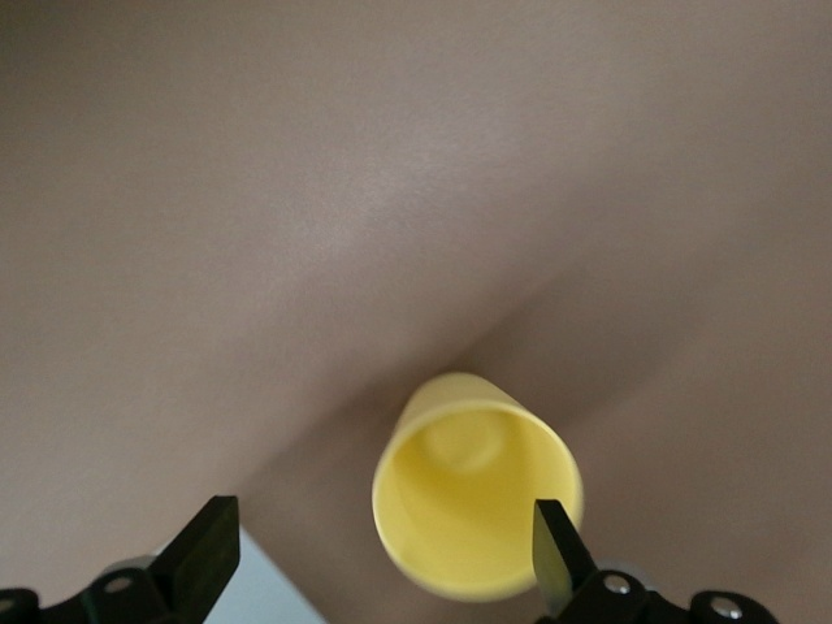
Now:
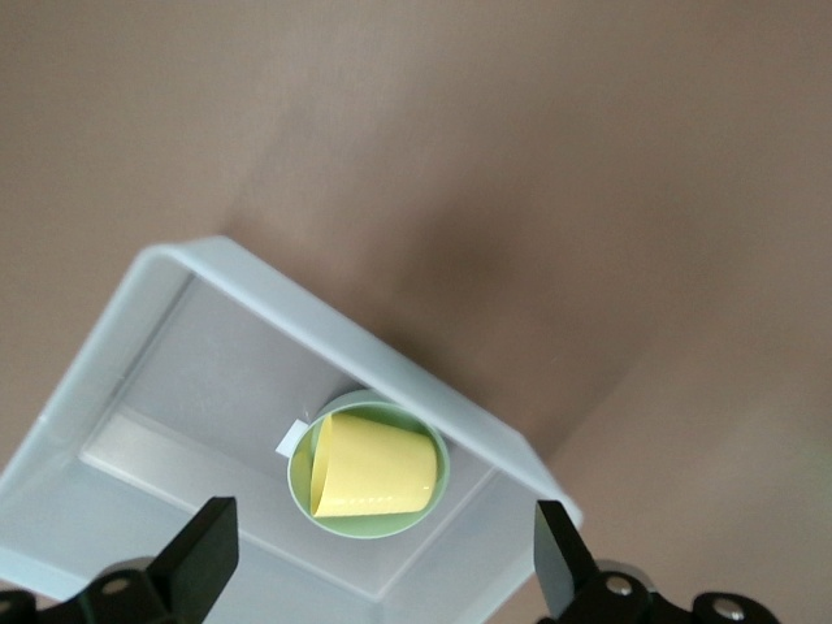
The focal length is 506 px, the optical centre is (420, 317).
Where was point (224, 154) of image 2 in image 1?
[263, 425]
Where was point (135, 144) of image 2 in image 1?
[156, 386]
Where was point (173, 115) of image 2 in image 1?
[216, 365]
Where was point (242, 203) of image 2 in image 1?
[266, 488]
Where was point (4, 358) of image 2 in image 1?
out of view
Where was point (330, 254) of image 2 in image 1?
[359, 577]
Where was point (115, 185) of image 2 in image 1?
[112, 425]
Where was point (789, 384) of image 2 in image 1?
out of view
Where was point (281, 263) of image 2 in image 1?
[291, 571]
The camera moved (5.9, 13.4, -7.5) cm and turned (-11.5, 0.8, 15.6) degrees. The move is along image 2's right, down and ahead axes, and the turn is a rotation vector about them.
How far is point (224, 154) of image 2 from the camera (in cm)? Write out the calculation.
Same point in image 1: (263, 425)
Lens distortion: small
Without the rotation = (263, 425) rotated by (11.5, -0.8, -15.6) degrees = (281, 361)
Parallax in y = 361 − 154 = 207 px
Pixels from centre = 361 − 317 = 44 px
Depth = (focal length × move down − pixels from centre × move ahead) ÷ parallax = (506 × 13.4 − 44 × (-7.5)) ÷ 207 = (6780.4 − (-330)) ÷ 207 = 7110.4 ÷ 207 = 34.3 cm
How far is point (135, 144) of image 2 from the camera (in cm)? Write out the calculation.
Same point in image 1: (156, 386)
Lens distortion: small
Without the rotation = (156, 386) rotated by (11.5, -0.8, -15.6) degrees = (167, 354)
Parallax in y = 354 − 144 = 210 px
Pixels from centre = 354 − 317 = 37 px
Depth = (focal length × move down − pixels from centre × move ahead) ÷ parallax = (506 × 13.4 − 37 × (-7.5)) ÷ 210 = (6780.4 − (-277.5)) ÷ 210 = 7057.9 ÷ 210 = 33.6 cm
